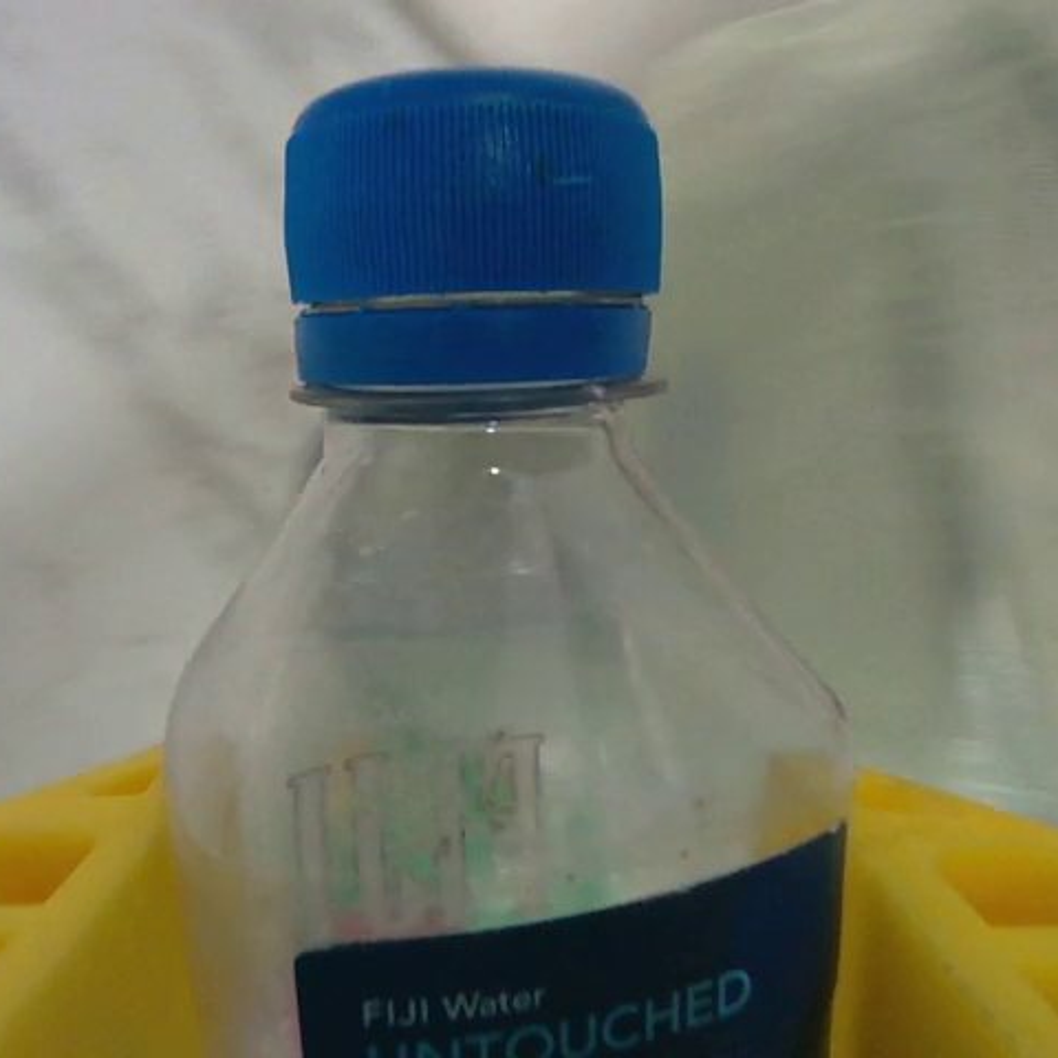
The blue cap is approximately 3 cm in width.
Between the blue-labelled bottle @ (508,783) and the blue cap @ (448,186), the distance is 4 cm.
The blue cap is at a depth of 7 cm.
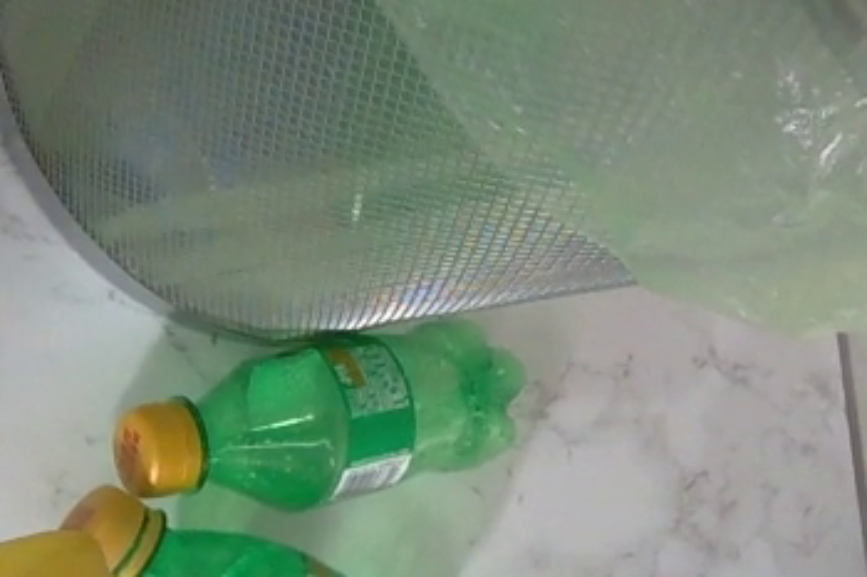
The yellow cap @ (157,437) is approximately 3 cm in width.
The yellow cap @ (157,437) is at a depth of 30 cm.
